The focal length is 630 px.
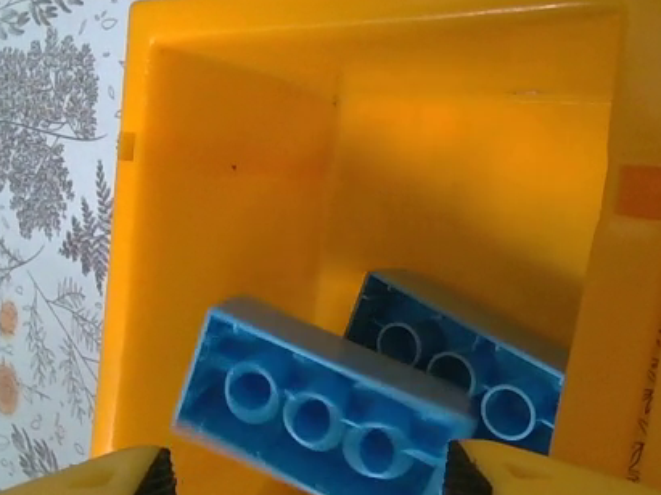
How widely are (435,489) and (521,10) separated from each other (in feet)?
0.319

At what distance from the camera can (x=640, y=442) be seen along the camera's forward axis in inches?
3.43

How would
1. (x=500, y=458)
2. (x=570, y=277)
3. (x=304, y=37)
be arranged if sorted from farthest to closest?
(x=570, y=277), (x=304, y=37), (x=500, y=458)

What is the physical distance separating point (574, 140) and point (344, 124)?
0.071 metres

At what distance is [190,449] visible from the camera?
6.87 inches

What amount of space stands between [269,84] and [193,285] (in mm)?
59

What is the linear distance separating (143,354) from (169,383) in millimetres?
13

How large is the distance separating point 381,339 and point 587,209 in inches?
2.46

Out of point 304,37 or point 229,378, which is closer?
point 304,37

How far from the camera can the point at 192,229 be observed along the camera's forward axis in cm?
16.2

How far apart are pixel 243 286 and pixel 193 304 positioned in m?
0.019

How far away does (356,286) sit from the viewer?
0.202 meters

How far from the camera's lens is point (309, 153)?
0.195m

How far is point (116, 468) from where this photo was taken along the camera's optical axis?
0.080 metres

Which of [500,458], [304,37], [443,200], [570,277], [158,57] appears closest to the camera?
[500,458]

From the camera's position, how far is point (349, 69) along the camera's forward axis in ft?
0.500

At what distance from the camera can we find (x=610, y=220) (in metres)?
0.089

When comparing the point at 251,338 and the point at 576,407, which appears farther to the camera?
the point at 251,338

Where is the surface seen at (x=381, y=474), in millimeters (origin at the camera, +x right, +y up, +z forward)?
(11, -49, 138)

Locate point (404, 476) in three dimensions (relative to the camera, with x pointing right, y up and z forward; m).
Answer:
(0.016, -0.051, 0.142)

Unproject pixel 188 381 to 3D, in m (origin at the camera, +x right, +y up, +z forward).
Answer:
(-0.033, -0.032, 0.147)

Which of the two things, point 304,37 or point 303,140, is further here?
point 303,140

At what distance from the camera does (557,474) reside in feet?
0.258
